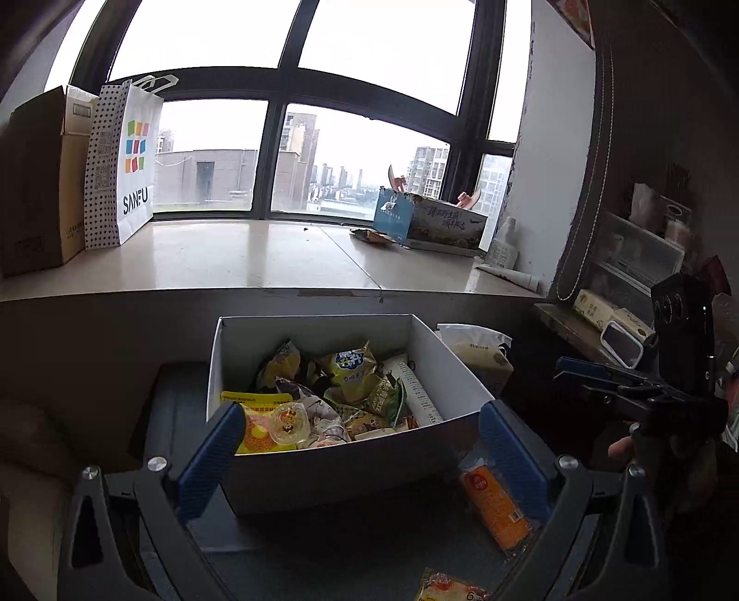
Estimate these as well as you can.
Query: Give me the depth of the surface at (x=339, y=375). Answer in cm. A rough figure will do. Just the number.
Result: 36
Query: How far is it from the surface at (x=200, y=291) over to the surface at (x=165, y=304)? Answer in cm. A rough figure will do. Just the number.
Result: 6
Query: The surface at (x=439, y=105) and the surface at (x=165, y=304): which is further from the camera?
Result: surface at (x=439, y=105)
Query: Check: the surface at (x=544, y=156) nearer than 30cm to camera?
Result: No.
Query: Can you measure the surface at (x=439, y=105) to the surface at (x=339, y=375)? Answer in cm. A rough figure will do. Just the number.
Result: 107
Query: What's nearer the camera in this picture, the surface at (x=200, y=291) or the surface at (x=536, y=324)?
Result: surface at (x=200, y=291)
